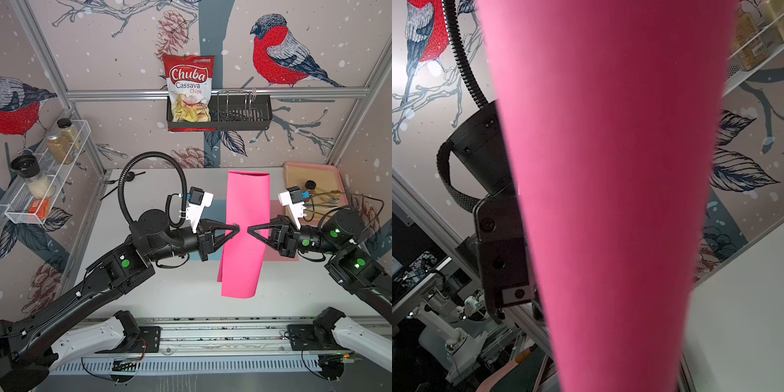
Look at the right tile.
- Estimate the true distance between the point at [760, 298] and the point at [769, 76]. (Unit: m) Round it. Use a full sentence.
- Taking depth into account, the point at [760, 298] and the point at [769, 76] are 0.46 metres apart.
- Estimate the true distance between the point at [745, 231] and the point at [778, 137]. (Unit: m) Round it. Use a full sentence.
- Taking depth into account, the point at [745, 231] and the point at [778, 137] are 0.23 metres apart.
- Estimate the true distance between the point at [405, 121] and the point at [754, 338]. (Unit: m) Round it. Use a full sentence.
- Taking depth into account, the point at [405, 121] and the point at [754, 338] are 0.81 metres apart.
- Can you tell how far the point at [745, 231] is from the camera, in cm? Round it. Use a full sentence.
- Measured from the camera, the point at [745, 231] is 79 centimetres away.
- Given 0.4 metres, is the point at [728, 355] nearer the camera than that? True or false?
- false
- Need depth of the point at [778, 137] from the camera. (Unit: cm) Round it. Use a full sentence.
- From the viewpoint of this photo, the point at [778, 137] is 73 centimetres away.
